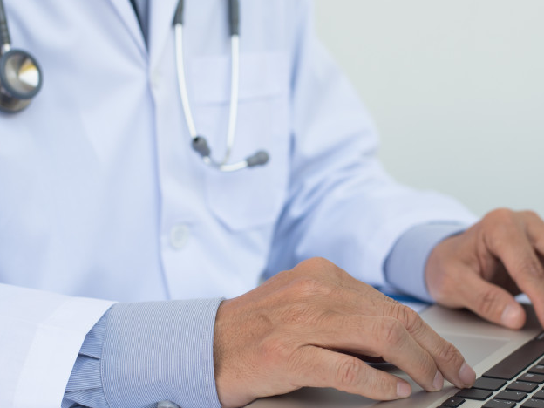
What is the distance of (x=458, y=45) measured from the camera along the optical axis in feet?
6.62

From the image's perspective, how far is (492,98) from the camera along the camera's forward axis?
2.00 meters

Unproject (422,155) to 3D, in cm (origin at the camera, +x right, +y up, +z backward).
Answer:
(40, 13, -210)

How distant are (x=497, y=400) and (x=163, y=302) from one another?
29 centimetres

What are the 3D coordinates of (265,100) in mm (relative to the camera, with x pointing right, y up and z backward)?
(-10, 156, -1222)

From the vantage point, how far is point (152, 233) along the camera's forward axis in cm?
106

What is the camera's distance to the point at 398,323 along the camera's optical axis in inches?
24.0

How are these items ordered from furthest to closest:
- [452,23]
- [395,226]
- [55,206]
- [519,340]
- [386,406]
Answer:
[452,23] > [395,226] > [55,206] > [519,340] > [386,406]

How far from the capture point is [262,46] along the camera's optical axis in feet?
4.08

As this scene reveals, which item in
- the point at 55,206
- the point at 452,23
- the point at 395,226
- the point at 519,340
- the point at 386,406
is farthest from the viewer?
the point at 452,23

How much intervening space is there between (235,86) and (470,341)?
51 centimetres

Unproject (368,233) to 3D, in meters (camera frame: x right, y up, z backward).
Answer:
(0.14, -0.04, -1.17)

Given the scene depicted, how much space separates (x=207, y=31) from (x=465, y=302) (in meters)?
0.53

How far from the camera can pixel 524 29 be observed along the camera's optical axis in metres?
1.94

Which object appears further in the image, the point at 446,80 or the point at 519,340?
the point at 446,80

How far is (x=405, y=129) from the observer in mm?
2116

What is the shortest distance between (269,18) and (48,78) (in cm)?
43

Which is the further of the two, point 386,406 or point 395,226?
point 395,226

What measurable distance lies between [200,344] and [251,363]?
51 millimetres

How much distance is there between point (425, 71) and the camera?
2.07 metres

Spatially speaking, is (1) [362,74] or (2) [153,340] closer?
(2) [153,340]

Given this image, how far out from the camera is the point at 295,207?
1.32m

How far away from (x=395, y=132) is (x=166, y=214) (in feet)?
3.93
